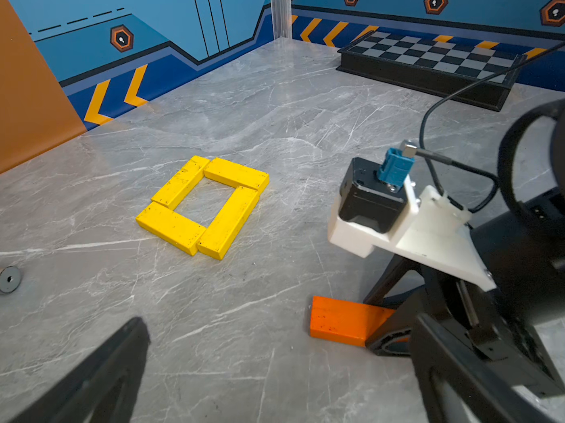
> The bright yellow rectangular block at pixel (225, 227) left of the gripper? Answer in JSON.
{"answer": true}
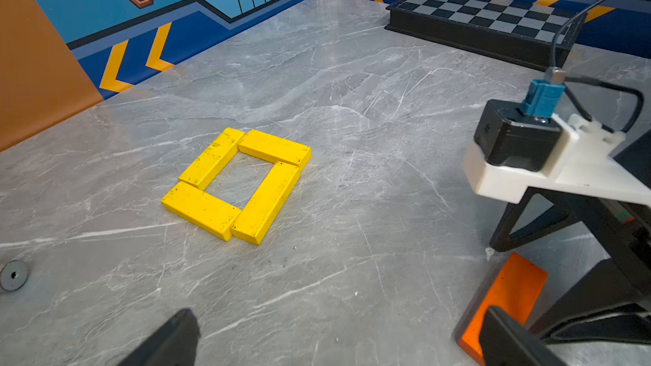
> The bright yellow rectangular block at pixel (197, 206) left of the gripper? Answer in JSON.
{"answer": true}
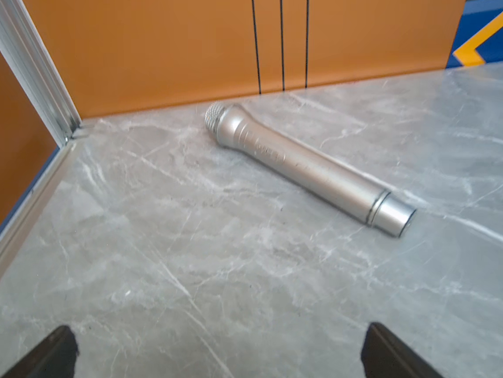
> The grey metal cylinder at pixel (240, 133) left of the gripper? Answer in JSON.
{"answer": false}
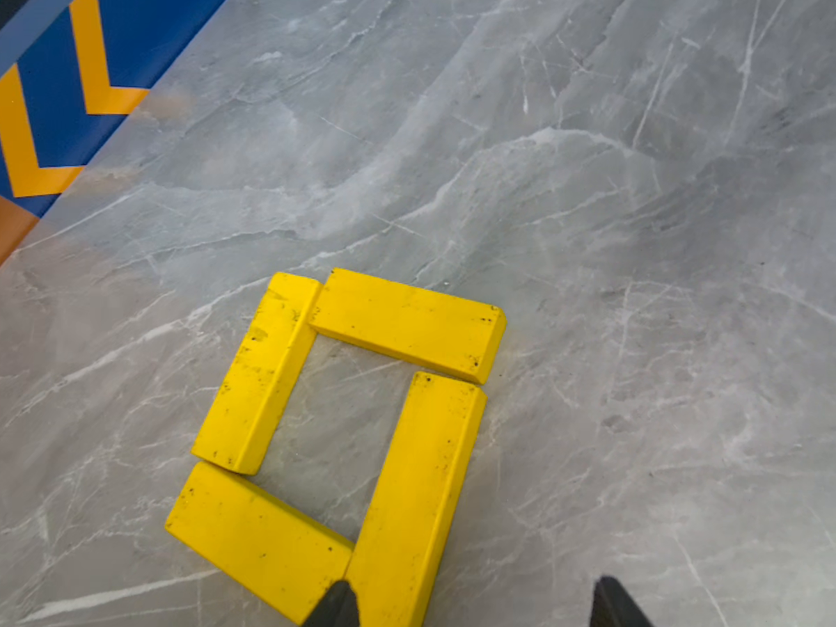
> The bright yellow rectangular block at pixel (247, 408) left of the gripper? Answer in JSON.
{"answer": true}
